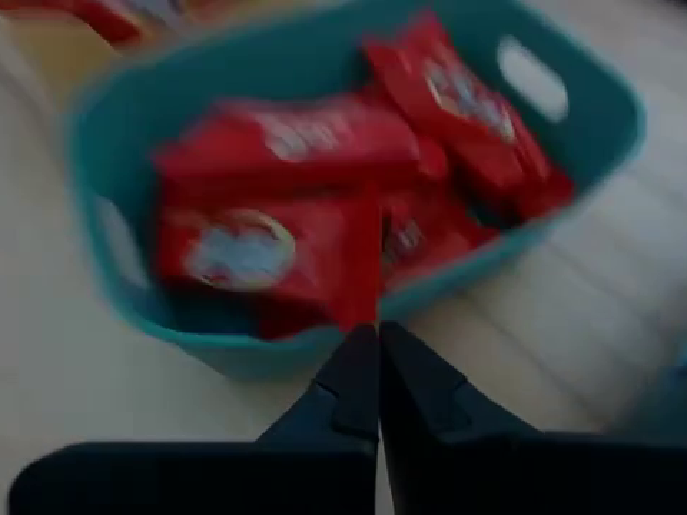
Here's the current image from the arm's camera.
In this image, the depth of the spot at pixel (305,315) is roughly 13.7 cm.
The real-world distance between the spot at pixel (108,381) and the spot at pixel (106,342) is approximately 1.5 cm.
The additional distance from the camera to the spot at pixel (86,286), beyond the spot at pixel (100,412), is 2.5 cm.
